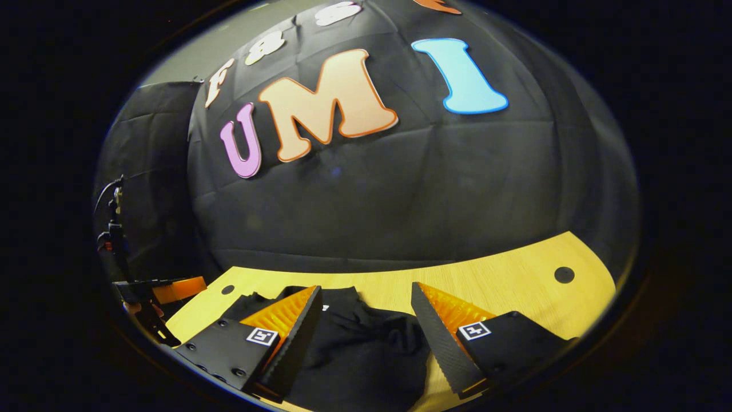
1. Work out how far the point at (266, 280) is from the camera's viewpoint.
About 46.3 cm
2. What's the depth of the bench at (514, 286) in this frame?
About 22.2 cm
3. Give the depth of the point at (355, 348) relative to the camera.
About 21.0 cm
4. The bench at (514, 286) is how far from the point at (355, 348)?
About 27.9 cm
5. Estimate depth: the point at (439, 268).
About 35.4 cm
6. Tell me how far into the scene the point at (235, 122) sits, measured from the camera.
About 49.4 cm
